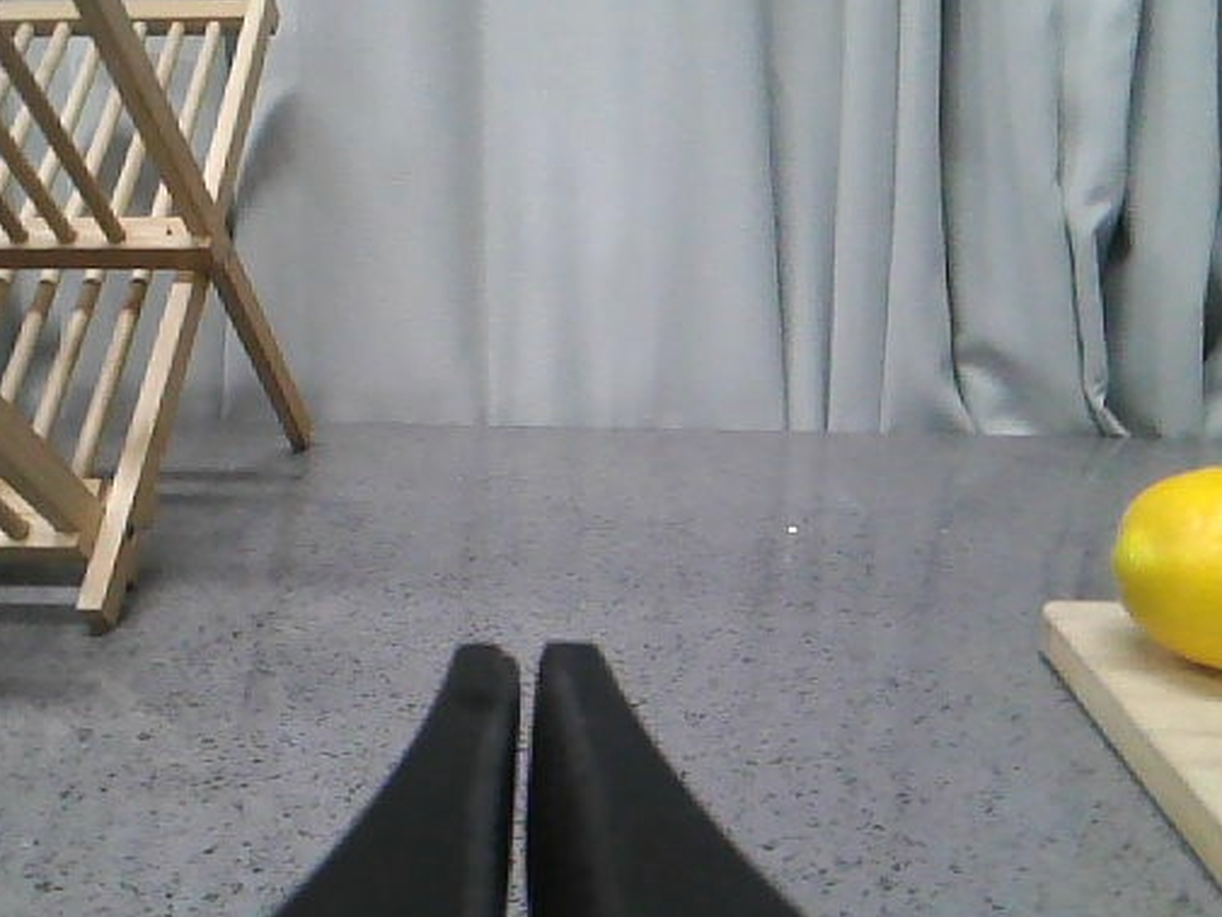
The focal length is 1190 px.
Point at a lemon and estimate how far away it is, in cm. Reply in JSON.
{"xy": [1208, 548], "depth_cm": 35.6}
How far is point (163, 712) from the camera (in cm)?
39.9
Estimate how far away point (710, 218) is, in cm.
74.7
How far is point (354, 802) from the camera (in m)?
0.34
